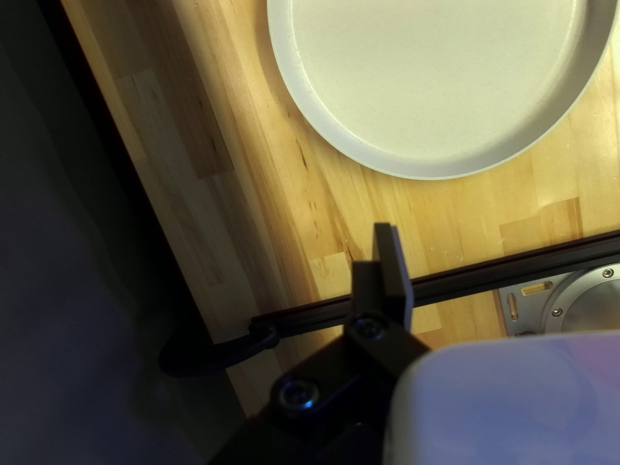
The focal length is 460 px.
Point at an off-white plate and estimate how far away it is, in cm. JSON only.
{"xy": [433, 83], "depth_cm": 36.1}
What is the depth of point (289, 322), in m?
0.439
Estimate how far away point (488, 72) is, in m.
0.357
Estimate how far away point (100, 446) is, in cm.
40.0
